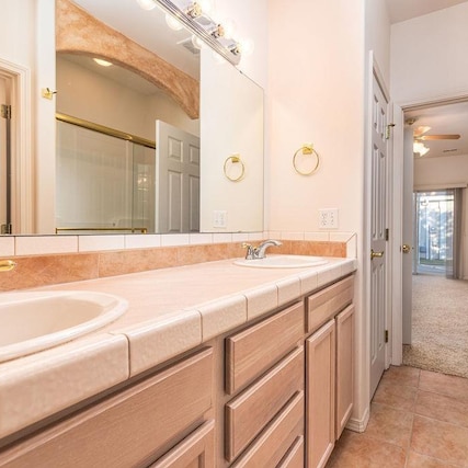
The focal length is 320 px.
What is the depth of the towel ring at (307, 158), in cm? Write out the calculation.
Opposite edges: (306, 144), (306, 176)
Real size ≈ 18.6 cm
Size in pixels = 176 − 144 = 32 px
Depth = focal length × real size ÷ size in pixels = 320 × 18.6 ÷ 32 = 186.0 cm
